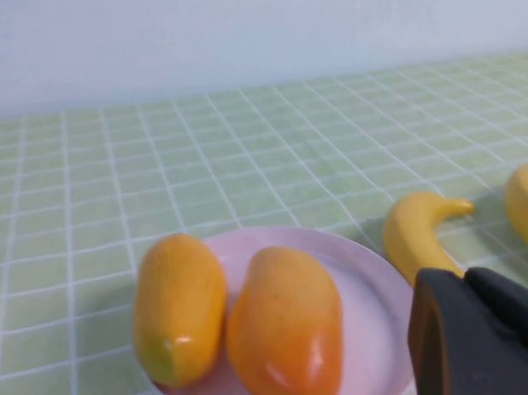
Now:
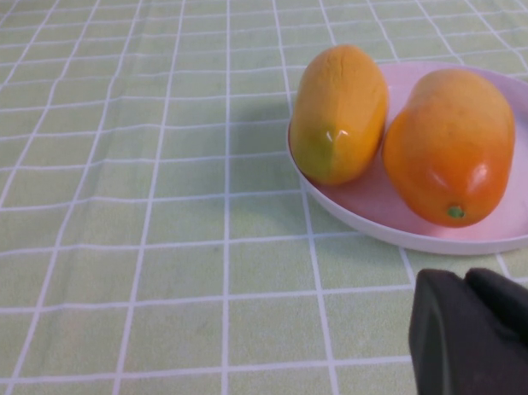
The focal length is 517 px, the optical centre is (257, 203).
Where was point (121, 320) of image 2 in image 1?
out of view
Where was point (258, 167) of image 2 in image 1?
[106, 369]
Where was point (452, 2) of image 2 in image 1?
[278, 152]
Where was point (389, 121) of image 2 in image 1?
[234, 291]
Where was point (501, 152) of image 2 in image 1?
[327, 340]
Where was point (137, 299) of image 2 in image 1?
out of view
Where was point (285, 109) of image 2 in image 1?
[132, 290]
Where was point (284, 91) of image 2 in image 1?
[129, 270]
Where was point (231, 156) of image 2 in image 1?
[77, 359]
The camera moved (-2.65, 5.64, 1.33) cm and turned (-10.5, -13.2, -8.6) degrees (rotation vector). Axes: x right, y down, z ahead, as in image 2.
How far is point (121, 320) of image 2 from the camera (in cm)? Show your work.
Same point in image 1: out of view, so can't triangulate
Depth ~ 26.1 cm
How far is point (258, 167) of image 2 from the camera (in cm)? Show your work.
Same point in image 1: (106, 369)
Lens distortion: small
Corrected for the turn = (106, 369) rotated by (10.5, 13.2, 8.6) degrees = (218, 251)
Parallax in y = 251 - 167 = 84 px
Pixels from centre = 251 - 203 = 48 px
Depth = (focal length * move down - pixels from centre * move ahead) / parallax = (517 * 5.64 - 48 * 1.33) / 84 = (2915.88 - 63.84) / 84 = 2852.04 / 84 = 34.0 cm
